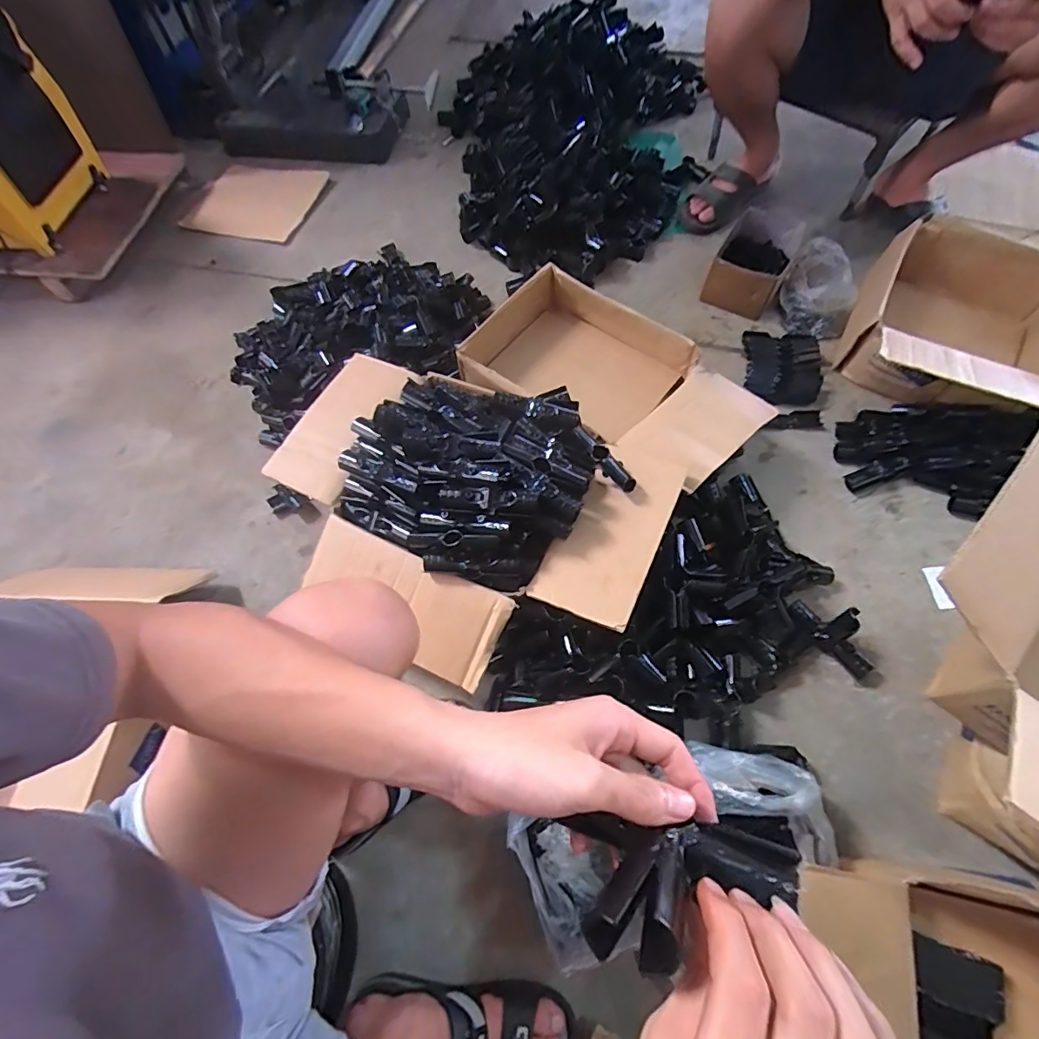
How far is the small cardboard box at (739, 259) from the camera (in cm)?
108.0
